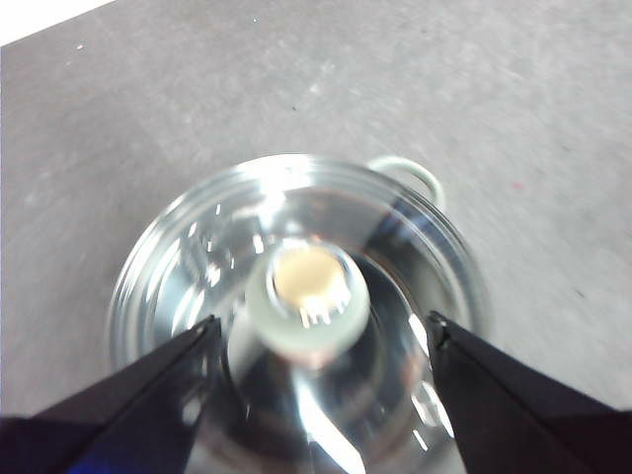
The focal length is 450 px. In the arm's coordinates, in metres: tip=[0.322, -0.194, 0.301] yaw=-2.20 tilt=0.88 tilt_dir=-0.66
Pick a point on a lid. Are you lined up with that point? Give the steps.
Lid: at (317, 257)
Spot straight below the gripper: (309, 438)
Error right in the picture ≈ 0.000 m
Error up in the picture ≈ 0.069 m
Picture right, in the arm's axes = (cos(yaw), sin(yaw)) = (cos(-2.20), sin(-2.20)) = (-0.589, -0.808)
Picture up, in the arm's axes = (-sin(yaw), cos(yaw)) = (0.808, -0.589)
Move = error right · picture right + error up · picture up = 0.000 · (-0.589, -0.808) + 0.069 · (0.808, -0.589) = (0.056, -0.041) m
New position = tip + move = (0.322, -0.194) + (0.056, -0.041) = (0.378, -0.235) m
Distance to move = √(0.056² + (-0.041)²) = 0.069 m
Lined up (within 0.02 m)? 0.069 ≥ 0.02, so no
